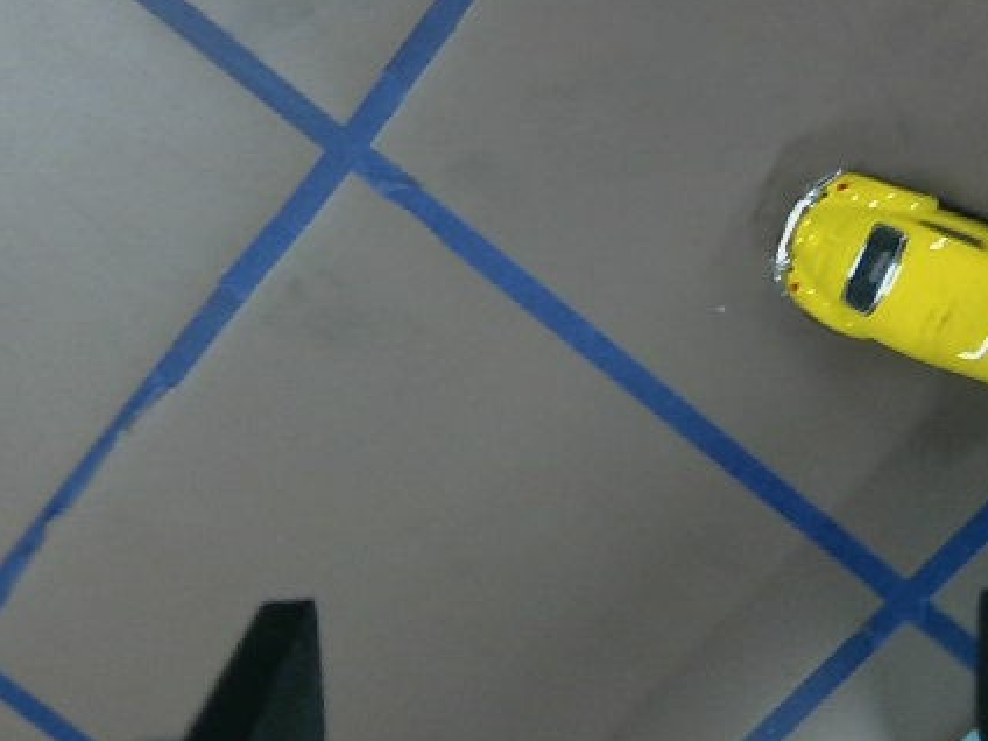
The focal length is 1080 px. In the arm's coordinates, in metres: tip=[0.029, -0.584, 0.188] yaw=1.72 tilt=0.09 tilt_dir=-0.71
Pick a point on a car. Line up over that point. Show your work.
Car: at (879, 262)
Where the gripper would land: (640, 320)
Offset right in the picture ≈ 0.068 m
Offset up in the picture ≈ 0.025 m
Picture right, in the arm's axes = (cos(yaw), sin(yaw)) = (cos(1.72), sin(1.72)) = (-0.149, 0.989)
Picture up, in the arm's axes = (-sin(yaw), cos(yaw)) = (-0.989, -0.149)
Move = offset right × picture right + offset up × picture up = 0.068 × (-0.149, 0.989) + 0.025 × (-0.989, -0.149) = (-0.035, 0.064) m
Goal = tip + move = (0.029, -0.584) + (-0.035, 0.064) = (-0.006, -0.520) m
Length of the move = √((-0.035)² + 0.064²) = 0.073 m
Lined up before the move (within 0.02 m)? 0.073 ≥ 0.02, so no
